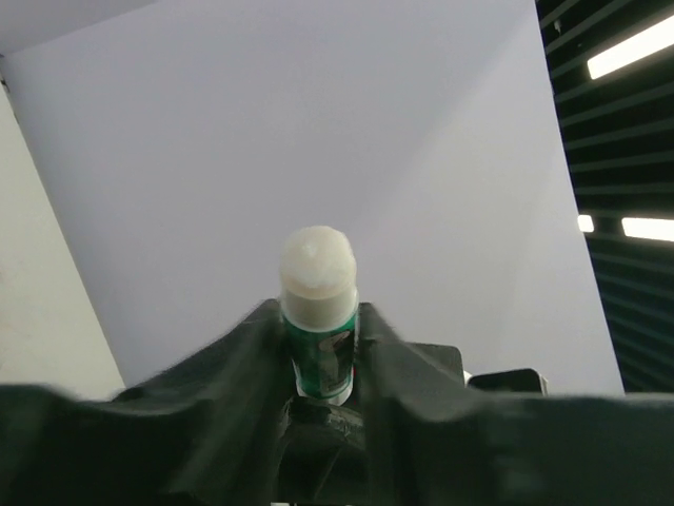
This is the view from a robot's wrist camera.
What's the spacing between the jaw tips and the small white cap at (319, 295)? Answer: Something like 5.6 cm.
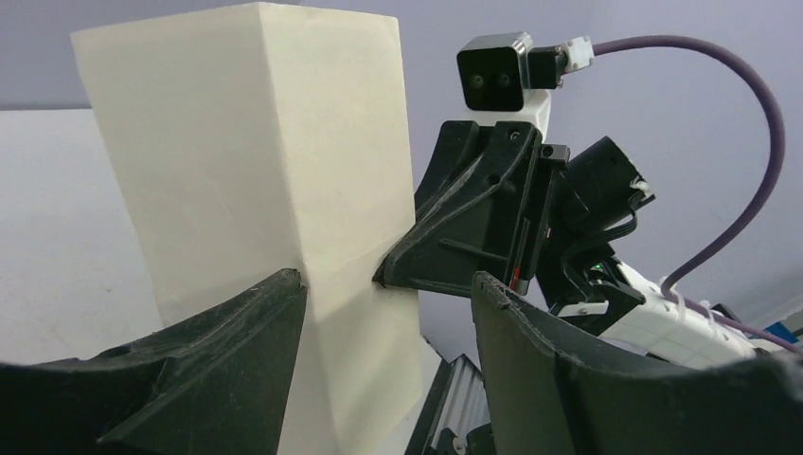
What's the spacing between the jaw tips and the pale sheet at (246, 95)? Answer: Something like 7.6 cm.
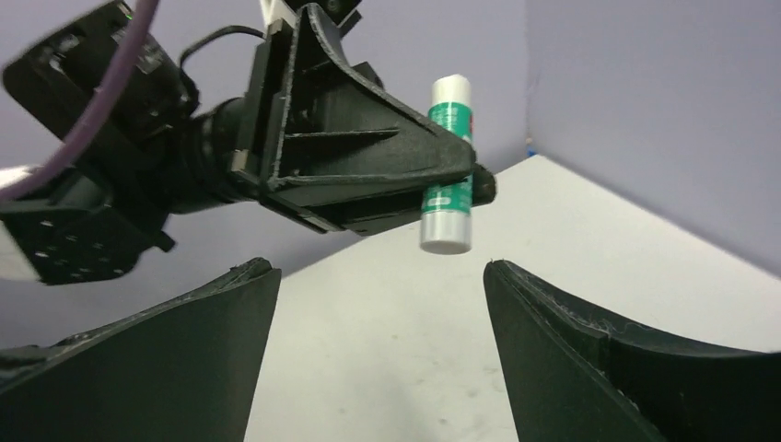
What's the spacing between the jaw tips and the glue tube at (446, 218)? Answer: Something like 3.1 cm.
